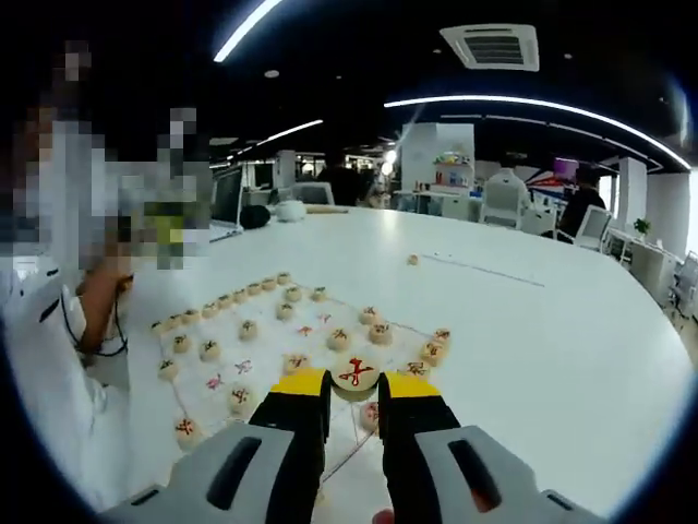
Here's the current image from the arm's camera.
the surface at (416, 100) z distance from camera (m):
3.349
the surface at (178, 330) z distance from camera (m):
0.240
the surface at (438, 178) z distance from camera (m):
3.674
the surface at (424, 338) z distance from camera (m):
0.246
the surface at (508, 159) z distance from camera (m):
4.056
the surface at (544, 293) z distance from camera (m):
0.317
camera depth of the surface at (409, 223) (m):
0.861
